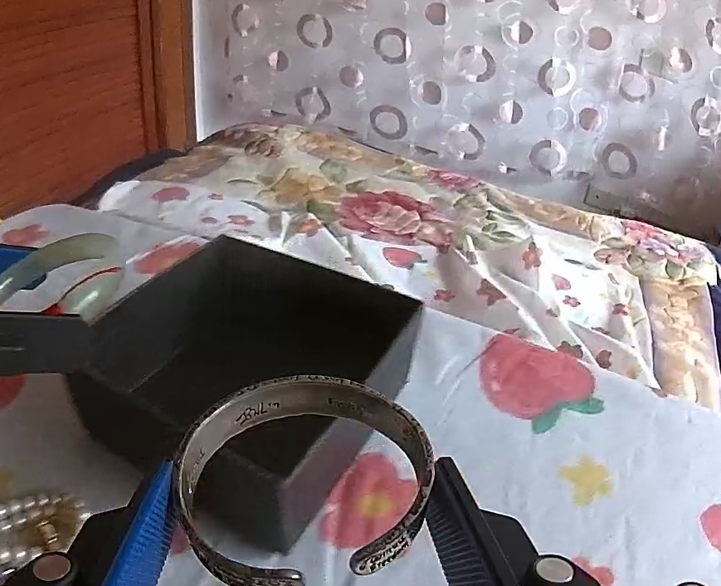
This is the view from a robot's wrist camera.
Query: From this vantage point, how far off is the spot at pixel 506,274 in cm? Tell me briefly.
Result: I'd say 92.0 centimeters.
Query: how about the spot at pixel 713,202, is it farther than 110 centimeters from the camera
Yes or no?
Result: yes
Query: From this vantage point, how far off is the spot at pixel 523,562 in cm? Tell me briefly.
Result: I'd say 7.8 centimeters.
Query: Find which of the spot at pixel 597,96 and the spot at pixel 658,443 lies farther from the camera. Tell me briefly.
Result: My answer is the spot at pixel 597,96.
